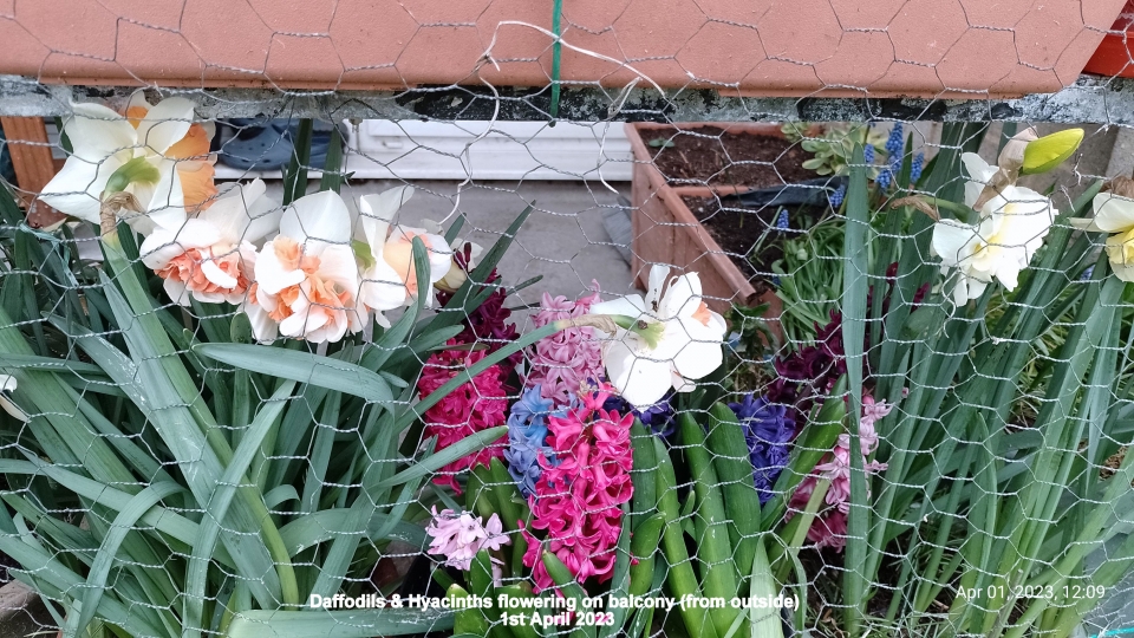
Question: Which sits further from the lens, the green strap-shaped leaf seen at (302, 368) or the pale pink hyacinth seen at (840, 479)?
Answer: pale pink hyacinth

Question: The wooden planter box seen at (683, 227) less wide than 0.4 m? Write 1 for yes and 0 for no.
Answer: 1

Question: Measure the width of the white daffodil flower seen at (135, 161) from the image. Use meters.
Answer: 0.092

